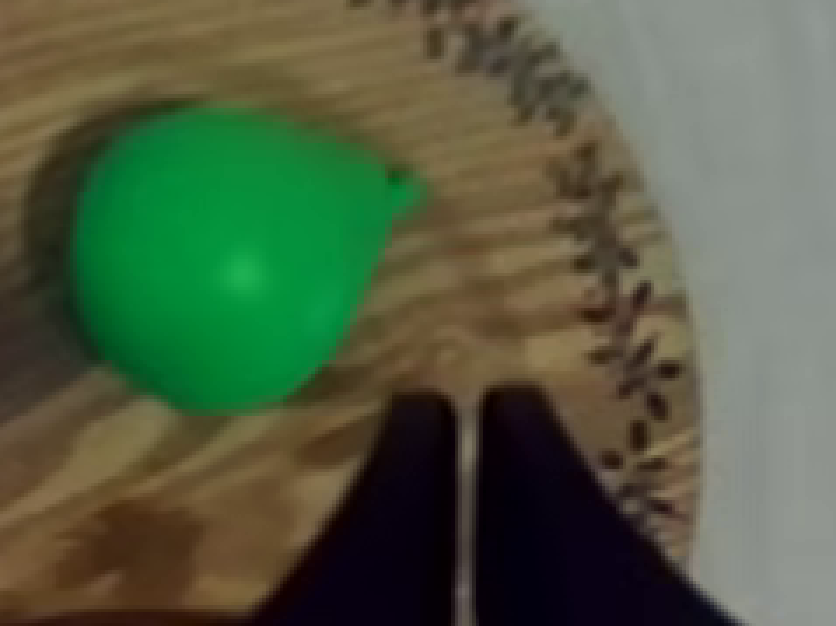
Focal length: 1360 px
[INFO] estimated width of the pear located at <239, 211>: 0.067 m
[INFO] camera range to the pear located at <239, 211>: 0.291 m
